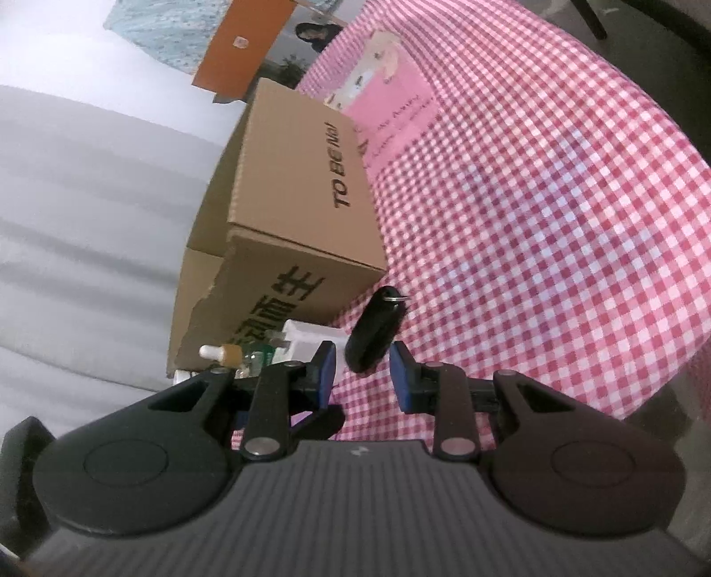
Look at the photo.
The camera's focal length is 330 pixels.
For the log: distance between the surface at [563, 42] and the surface at [196, 248] in inches? Number only.
19.3
Depth reading at the surface at [196, 248] in inches? Number only.
17.6
What is the Euclidean distance between the surface at [527, 302] and the surface at [138, 265] in inches? Number only.
60.5
Camera-to-surface at [138, 265] range in inches? Number only.
48.1
The surface at [563, 42] farther than the surface at [595, 470] by in inches? Number only.
3.1
Estimate depth: the surface at [614, 354]. Measure in inches. Number only.
3.5
